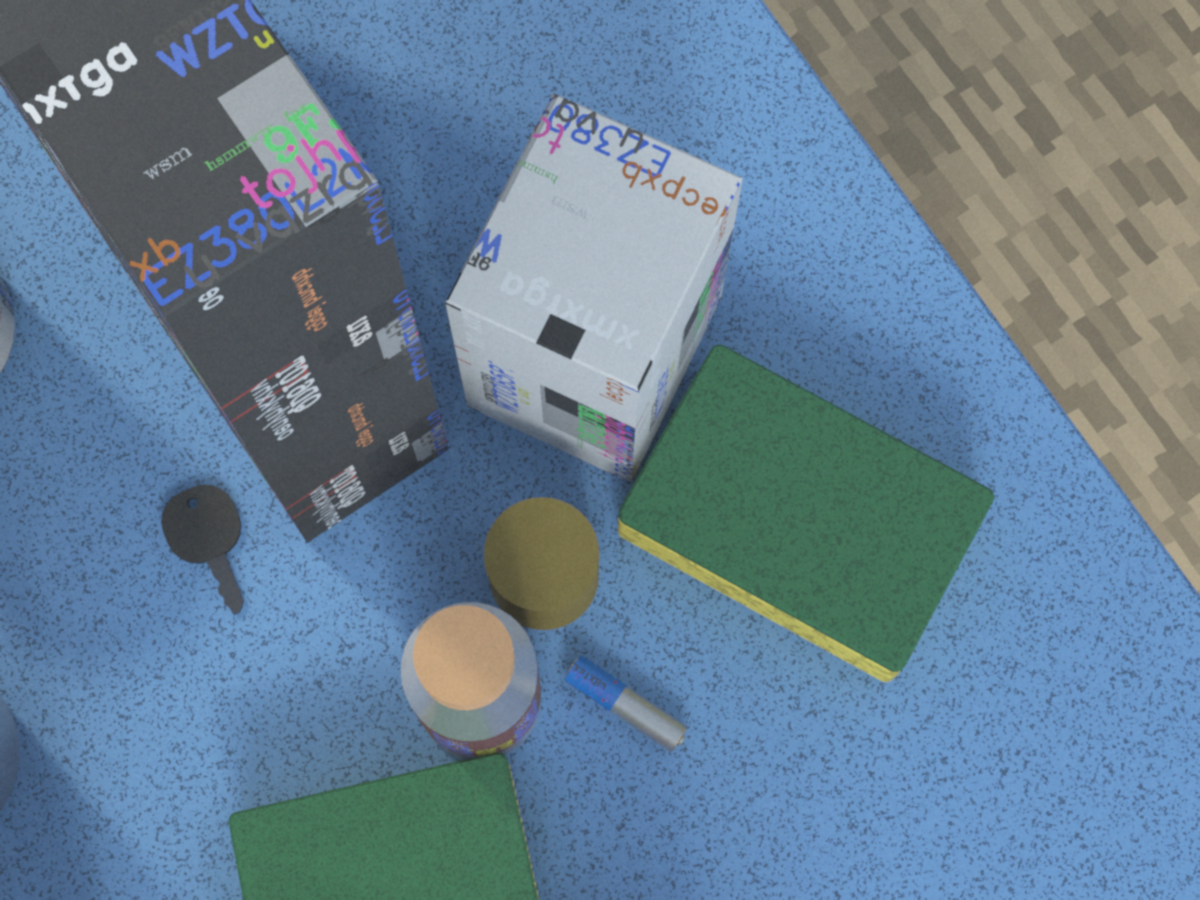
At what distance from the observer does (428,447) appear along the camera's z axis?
31.20 inches

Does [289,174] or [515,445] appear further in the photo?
[515,445]

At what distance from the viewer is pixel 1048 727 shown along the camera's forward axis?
2.599 feet

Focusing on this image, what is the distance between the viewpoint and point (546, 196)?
0.70 m

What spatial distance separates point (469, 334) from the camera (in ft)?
2.35

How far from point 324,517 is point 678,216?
174 mm

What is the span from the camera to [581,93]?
0.84 meters

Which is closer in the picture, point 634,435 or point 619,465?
point 634,435

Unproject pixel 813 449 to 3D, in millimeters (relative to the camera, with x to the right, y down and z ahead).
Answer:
(72, 0, 781)

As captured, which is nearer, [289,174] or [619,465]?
[289,174]

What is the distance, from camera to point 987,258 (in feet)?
5.61

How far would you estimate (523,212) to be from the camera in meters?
0.70

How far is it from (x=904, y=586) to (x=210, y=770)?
24.2 cm

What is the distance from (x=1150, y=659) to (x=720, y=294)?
19.5 cm

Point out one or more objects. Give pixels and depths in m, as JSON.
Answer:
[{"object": "battery", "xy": [626, 703], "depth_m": 0.783}, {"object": "key", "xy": [206, 535], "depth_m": 0.803}]

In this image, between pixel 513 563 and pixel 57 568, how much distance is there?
0.17 metres

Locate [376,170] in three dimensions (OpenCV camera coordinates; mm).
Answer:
(-81, -101, 837)

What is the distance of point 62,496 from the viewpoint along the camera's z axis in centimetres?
81.0
